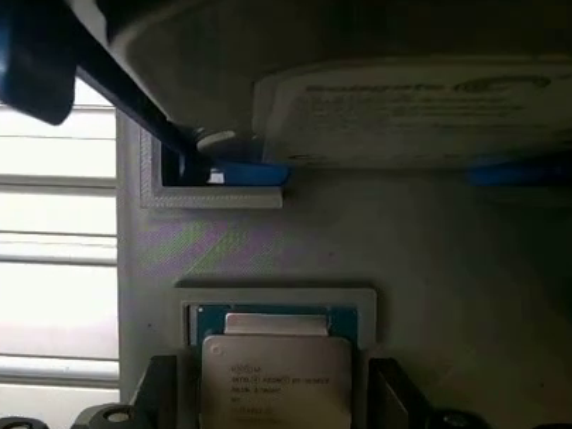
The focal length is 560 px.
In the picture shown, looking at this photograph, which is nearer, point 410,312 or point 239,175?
point 239,175

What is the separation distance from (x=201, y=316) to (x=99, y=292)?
37 mm

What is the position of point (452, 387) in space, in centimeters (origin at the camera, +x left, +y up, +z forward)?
(-4.9, -5.2, 17.1)

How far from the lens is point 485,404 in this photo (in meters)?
0.17

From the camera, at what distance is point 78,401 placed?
17.0 centimetres

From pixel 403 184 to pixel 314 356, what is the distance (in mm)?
56

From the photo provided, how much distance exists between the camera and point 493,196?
6.59 inches

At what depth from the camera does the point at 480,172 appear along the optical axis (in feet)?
0.54

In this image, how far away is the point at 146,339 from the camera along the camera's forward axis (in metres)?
0.16

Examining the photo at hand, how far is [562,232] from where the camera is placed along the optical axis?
0.558ft

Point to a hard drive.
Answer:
[468, 110]

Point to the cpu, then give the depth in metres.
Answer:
[277,400], 0.153 metres

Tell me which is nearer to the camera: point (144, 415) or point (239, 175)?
point (144, 415)

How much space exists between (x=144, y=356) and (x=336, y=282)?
0.202ft

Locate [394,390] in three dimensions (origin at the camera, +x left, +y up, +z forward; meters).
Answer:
(-0.025, -0.040, 0.130)

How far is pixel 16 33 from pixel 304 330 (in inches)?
5.13

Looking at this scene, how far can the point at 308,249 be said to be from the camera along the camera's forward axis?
0.543ft

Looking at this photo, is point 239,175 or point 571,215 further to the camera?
point 571,215

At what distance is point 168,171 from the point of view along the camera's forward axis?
0.422 feet
